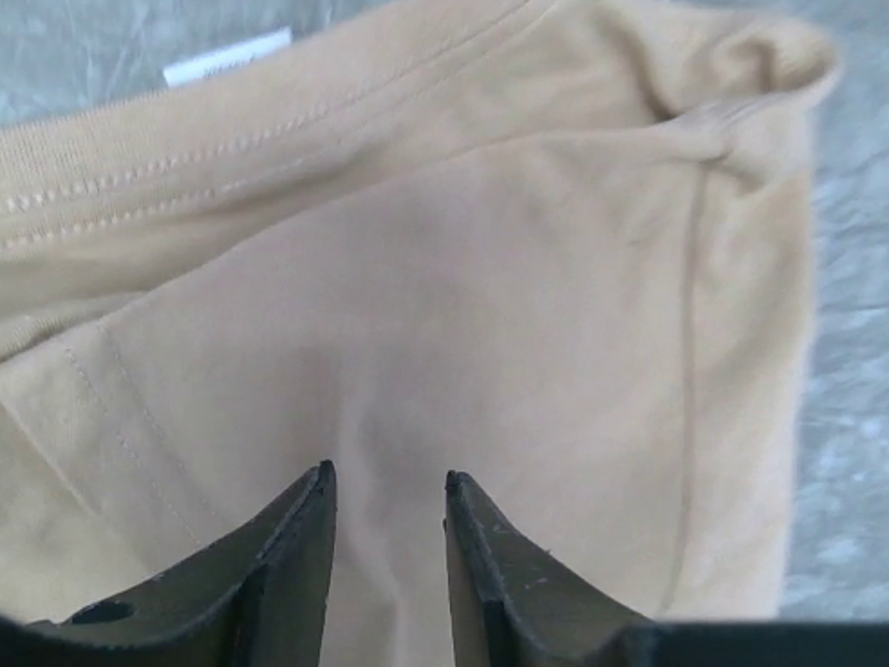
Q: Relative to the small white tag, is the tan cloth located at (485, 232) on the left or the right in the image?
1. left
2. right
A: 2
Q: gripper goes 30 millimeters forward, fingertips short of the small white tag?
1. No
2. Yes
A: 2
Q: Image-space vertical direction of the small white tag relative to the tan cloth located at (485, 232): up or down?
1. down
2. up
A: 2
